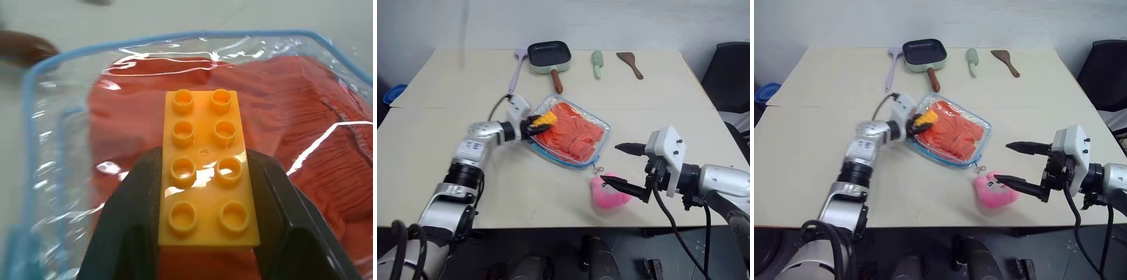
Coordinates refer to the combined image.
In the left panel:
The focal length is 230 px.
true width of the small yellow toy brick @ <206, 193> ... 31 millimetres
the small yellow toy brick @ <206, 193> depth from viewpoint ... 78 millimetres
